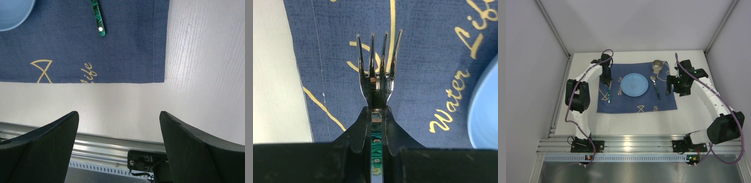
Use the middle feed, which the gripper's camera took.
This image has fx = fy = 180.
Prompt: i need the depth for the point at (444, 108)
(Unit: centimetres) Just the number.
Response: 20.0

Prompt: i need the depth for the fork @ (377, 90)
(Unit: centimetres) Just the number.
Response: 13.2

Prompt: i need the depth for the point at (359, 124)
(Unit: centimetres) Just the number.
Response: 10.3

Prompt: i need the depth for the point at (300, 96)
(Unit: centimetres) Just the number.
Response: 19.5

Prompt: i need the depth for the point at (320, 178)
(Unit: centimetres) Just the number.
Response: 3.1

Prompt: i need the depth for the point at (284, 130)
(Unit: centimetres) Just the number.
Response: 22.4

